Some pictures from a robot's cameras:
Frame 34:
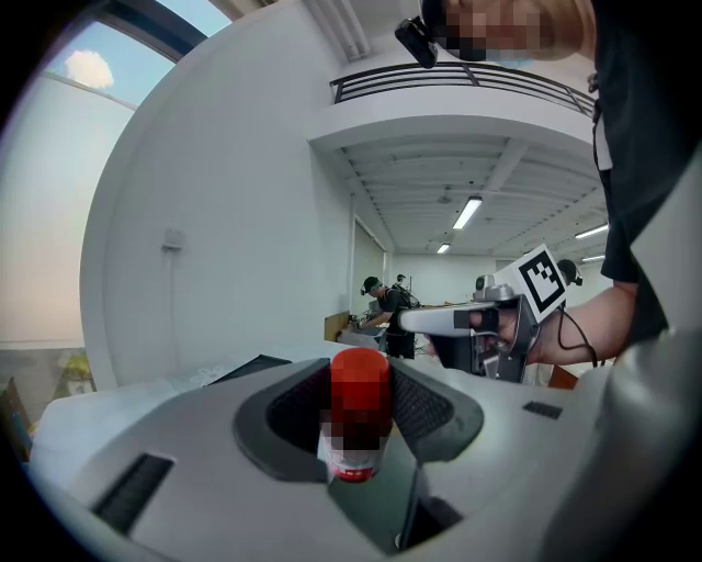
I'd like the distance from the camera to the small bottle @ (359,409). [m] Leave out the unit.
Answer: 0.08
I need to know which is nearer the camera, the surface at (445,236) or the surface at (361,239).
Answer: surface at (361,239)
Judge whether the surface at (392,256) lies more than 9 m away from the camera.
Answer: no
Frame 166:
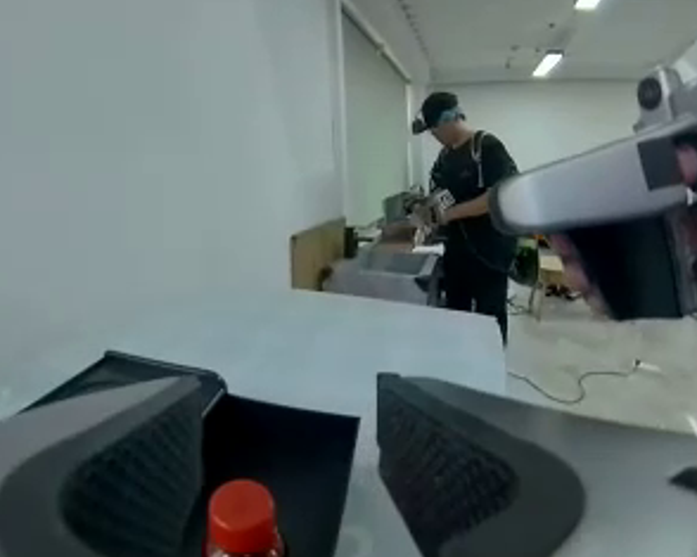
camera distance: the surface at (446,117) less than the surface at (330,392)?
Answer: no
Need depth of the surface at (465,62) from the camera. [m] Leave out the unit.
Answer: 4.39
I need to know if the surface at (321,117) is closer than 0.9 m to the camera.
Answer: no
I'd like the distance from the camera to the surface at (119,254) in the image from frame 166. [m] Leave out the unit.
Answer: 0.71
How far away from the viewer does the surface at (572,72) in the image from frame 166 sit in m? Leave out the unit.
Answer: 4.18
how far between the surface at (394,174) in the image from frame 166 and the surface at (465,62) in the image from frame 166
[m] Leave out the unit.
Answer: 2.14
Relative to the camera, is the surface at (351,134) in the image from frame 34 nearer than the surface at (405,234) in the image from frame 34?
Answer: yes
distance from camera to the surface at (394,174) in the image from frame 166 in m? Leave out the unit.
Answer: 4.00
